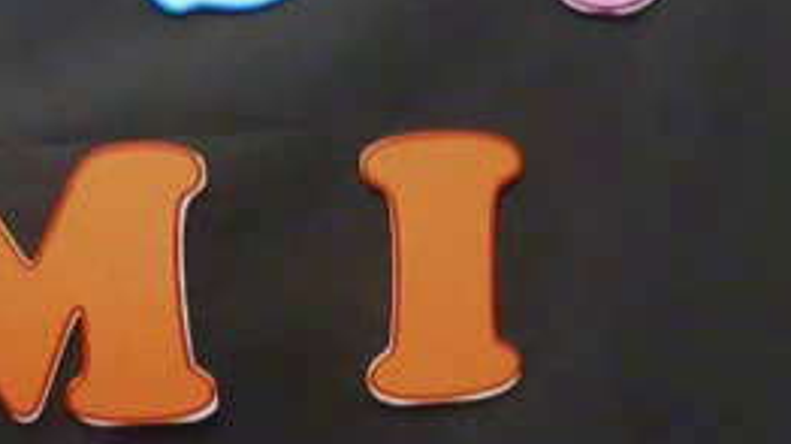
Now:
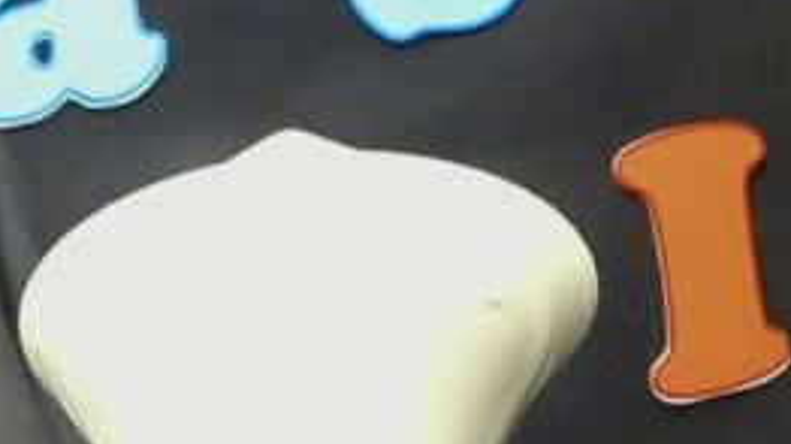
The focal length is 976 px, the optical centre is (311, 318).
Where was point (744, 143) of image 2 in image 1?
[501, 157]
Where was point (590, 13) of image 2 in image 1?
[372, 10]
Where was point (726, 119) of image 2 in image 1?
[488, 131]
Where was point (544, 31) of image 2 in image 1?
[322, 22]
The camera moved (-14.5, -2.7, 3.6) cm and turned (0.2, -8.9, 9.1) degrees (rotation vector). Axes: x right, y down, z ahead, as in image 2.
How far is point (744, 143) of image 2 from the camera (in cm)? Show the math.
Same point in image 1: (501, 157)
Lens distortion: too large to triangulate
Estimated depth ≈ 95.7 cm
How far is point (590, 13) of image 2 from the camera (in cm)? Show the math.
Same point in image 1: (372, 10)
Lens distortion: too large to triangulate
Estimated depth ≈ 95.7 cm
